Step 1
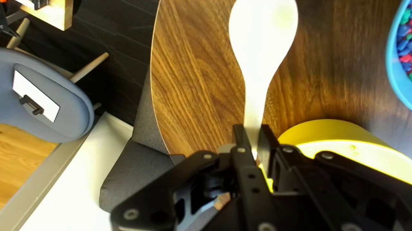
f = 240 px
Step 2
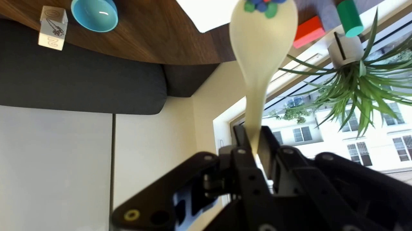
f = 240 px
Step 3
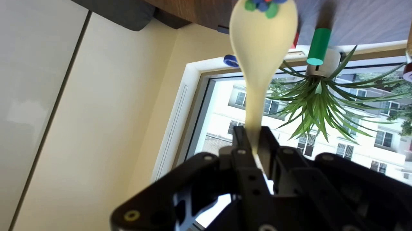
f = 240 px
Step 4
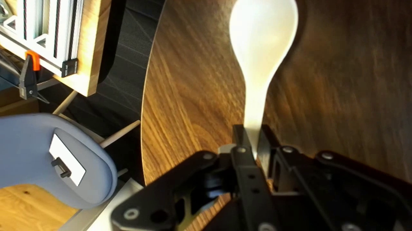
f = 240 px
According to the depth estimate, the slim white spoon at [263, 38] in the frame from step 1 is 0.149 m from the camera.
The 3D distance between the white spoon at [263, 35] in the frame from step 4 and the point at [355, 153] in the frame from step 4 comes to 0.112 m.
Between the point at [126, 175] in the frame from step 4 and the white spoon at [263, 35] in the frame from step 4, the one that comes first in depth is the white spoon at [263, 35] in the frame from step 4.
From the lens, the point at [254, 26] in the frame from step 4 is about 0.154 m away.
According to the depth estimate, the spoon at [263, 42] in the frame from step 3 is 0.149 m from the camera.
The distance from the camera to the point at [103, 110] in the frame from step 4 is 1.752 m.
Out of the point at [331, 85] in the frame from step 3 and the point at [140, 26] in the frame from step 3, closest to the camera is the point at [331, 85] in the frame from step 3.
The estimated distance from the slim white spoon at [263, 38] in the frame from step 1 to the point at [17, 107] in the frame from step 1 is 1.914 m.
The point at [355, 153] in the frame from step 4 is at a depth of 0.177 m.
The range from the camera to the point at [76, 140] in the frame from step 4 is 1.377 m.
